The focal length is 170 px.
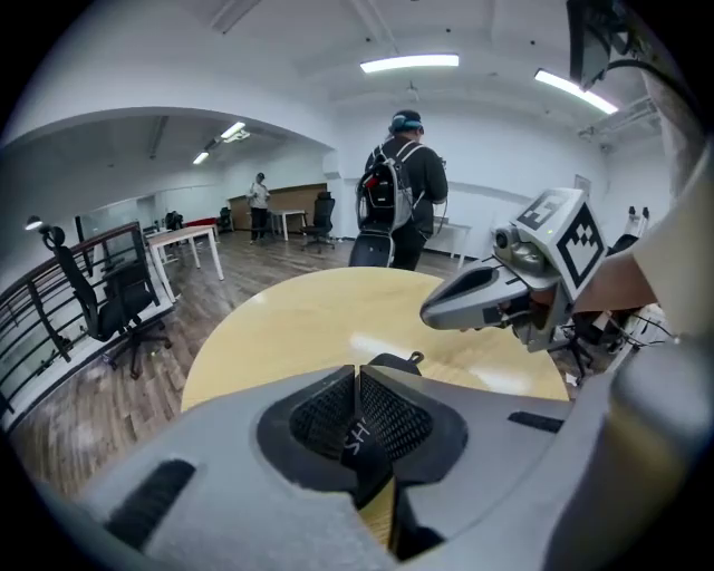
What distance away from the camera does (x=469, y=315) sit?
134 millimetres

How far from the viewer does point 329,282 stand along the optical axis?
41.4 centimetres

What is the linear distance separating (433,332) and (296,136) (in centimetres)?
369.8

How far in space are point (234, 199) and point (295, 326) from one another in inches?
284.38

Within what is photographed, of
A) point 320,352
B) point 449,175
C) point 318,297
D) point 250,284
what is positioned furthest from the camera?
point 449,175

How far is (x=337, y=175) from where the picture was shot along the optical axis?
3466 millimetres

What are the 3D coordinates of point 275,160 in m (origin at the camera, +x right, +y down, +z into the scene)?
(-2.382, -3.615, 3.979)

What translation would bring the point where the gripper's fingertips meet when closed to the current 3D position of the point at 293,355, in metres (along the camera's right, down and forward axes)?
(-0.093, 0.044, 0.101)

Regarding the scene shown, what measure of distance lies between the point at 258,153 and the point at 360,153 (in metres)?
3.549

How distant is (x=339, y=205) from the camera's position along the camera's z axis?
12.346 feet

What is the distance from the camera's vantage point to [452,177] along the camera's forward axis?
8.693ft

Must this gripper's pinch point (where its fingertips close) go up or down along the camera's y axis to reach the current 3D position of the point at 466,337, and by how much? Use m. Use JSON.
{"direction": "down", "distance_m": 0.038}

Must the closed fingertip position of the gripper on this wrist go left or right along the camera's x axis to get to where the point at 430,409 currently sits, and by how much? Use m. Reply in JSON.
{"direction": "right", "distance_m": 0.019}

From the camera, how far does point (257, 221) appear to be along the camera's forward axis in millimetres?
3858

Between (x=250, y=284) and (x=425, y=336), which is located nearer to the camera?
(x=425, y=336)

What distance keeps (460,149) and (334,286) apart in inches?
147.56

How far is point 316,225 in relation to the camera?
10.907ft

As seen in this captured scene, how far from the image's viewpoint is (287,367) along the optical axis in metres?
0.192

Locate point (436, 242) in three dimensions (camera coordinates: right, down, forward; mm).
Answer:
(1693, -874, 3322)

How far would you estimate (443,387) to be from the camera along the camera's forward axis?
6.7cm

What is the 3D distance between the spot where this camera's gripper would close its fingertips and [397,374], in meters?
0.023

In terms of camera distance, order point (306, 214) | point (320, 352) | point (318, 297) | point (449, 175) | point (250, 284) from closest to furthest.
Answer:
point (320, 352)
point (318, 297)
point (250, 284)
point (449, 175)
point (306, 214)

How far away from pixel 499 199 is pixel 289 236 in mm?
5054

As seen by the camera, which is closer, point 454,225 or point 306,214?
point 454,225

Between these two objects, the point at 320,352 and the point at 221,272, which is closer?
the point at 320,352

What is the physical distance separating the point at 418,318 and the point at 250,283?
2.249 metres

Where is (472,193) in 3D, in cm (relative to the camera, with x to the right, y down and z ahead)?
(220.2, -172.3, 261.5)
